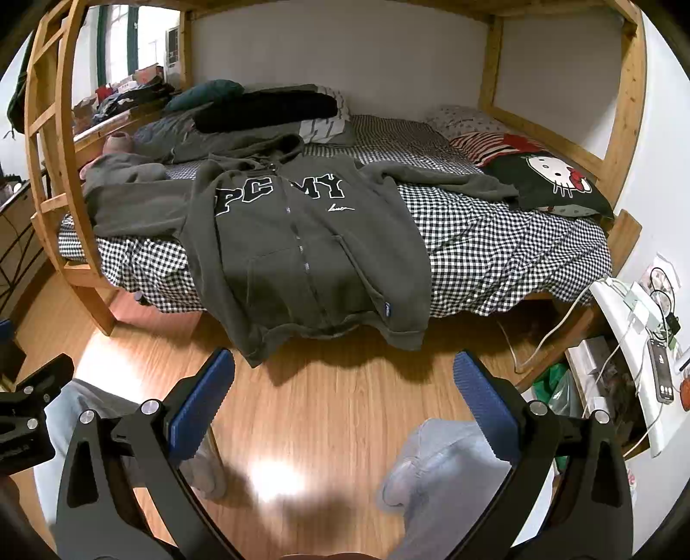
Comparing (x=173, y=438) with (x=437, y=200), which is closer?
(x=173, y=438)

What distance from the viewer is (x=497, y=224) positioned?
1.900 ft

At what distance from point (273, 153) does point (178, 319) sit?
74.8 cm

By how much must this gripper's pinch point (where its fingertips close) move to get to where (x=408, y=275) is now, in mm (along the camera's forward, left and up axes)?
(404, -132, 49)

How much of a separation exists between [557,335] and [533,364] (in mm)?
236

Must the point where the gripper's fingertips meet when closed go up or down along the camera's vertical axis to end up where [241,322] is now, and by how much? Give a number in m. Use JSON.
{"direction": "down", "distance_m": 0.060}

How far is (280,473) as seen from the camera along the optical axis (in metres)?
0.58

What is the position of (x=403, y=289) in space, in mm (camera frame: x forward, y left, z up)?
(527, -120, -17)

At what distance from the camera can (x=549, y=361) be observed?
589 mm

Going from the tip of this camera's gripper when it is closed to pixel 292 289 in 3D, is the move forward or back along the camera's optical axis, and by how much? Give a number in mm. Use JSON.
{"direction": "forward", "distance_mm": 426}

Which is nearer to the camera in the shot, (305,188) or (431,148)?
(305,188)

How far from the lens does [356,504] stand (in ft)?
1.73

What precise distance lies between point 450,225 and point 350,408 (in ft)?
1.91

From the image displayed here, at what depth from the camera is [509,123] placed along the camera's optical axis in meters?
1.11

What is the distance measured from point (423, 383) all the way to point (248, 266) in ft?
2.11

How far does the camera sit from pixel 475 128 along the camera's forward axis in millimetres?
1016

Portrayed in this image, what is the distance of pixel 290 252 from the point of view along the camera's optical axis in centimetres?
54.0

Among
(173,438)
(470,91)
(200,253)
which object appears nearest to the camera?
(173,438)

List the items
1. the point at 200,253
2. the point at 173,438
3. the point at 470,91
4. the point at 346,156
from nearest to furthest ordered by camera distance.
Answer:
the point at 173,438 < the point at 200,253 < the point at 346,156 < the point at 470,91

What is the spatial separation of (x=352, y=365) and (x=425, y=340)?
284mm

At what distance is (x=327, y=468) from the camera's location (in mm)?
603

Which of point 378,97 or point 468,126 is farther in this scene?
point 378,97

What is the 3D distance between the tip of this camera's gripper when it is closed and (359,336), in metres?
0.81

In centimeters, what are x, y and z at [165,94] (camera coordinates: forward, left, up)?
(109.7, 113.3, 119.7)

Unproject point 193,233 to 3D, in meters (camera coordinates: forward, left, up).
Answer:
(0.522, 0.334, 0.107)

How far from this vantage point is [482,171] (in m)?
0.83

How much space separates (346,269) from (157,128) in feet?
3.84
